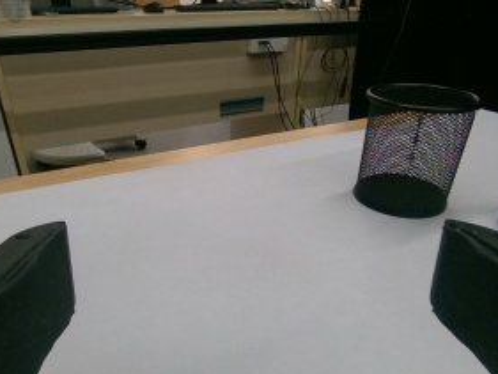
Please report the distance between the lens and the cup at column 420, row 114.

11.6 inches

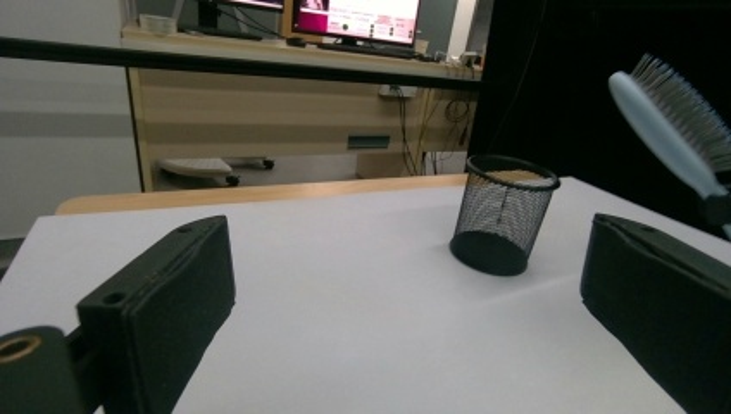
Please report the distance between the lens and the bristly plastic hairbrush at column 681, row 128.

11.1 inches

